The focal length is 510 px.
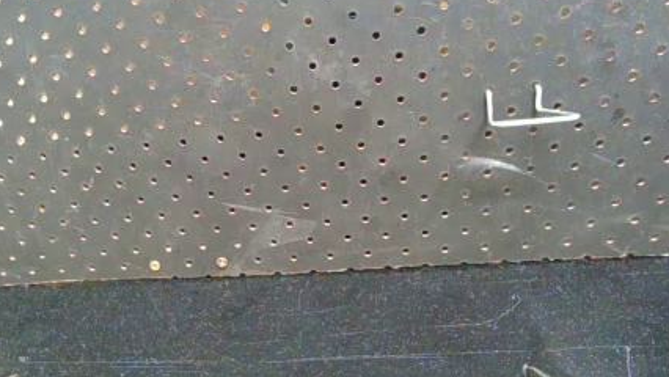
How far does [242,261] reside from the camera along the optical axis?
14.27 inches

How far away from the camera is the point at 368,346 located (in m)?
0.30

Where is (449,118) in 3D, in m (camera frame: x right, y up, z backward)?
(0.069, 0.042, -0.328)

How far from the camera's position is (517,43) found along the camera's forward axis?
31.3 cm

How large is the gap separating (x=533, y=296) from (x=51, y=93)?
13.32 inches

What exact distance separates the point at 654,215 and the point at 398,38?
19.8 cm

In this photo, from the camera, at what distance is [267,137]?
0.33 metres

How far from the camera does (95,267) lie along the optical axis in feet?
1.20

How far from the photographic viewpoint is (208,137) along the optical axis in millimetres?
331

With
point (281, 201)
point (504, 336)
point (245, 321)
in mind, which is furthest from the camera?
point (281, 201)

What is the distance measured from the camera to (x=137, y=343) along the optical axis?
311 mm

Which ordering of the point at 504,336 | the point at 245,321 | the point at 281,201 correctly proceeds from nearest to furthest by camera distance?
the point at 504,336
the point at 245,321
the point at 281,201

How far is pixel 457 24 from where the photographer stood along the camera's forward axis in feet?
1.01

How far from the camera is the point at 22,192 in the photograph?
0.34 metres

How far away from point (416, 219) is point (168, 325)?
18.1cm

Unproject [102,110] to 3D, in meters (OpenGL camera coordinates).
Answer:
(-0.155, 0.052, -0.325)

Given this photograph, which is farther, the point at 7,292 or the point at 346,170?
the point at 7,292

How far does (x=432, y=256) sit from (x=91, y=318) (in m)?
0.24

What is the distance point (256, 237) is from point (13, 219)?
0.612 feet

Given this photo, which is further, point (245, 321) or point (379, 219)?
point (379, 219)

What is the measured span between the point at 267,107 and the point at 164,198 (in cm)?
9.9

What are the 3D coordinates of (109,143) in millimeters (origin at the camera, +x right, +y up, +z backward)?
(-154, 31, -333)

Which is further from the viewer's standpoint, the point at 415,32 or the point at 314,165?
the point at 314,165
